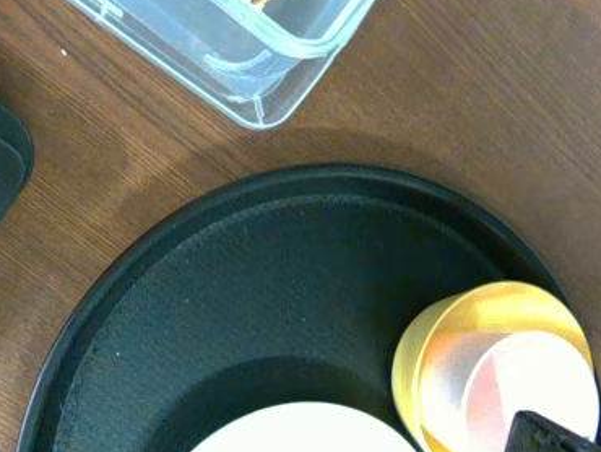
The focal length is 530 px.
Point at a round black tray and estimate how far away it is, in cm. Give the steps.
Pixel: (244, 317)
Edge pixels: (21, 431), (508, 229)
Size in pixels = √((508 - 21)² + (431 - 229)²) = 527 px
True size ≈ 30.4 cm
Distance from the camera = focal length · true size / size in pixels = 530 · 30.4 / 527 = 30.6 cm
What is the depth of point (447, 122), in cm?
35.0
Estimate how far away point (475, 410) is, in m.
0.245
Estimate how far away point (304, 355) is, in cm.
31.5
